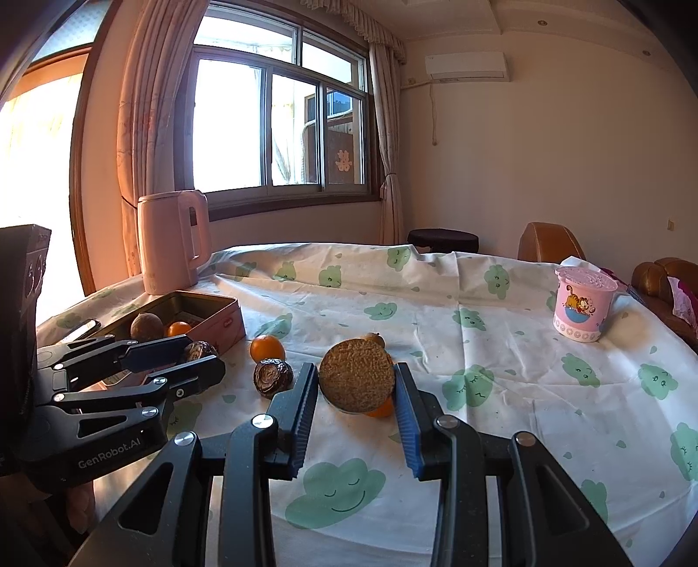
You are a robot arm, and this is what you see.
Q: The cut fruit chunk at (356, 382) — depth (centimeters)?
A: 11 cm
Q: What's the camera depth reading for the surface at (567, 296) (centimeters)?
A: 27 cm
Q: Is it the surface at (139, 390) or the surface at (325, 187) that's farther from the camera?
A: the surface at (325, 187)
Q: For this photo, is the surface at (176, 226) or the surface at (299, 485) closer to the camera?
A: the surface at (299, 485)
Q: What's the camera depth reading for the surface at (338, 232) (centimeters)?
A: 201 cm
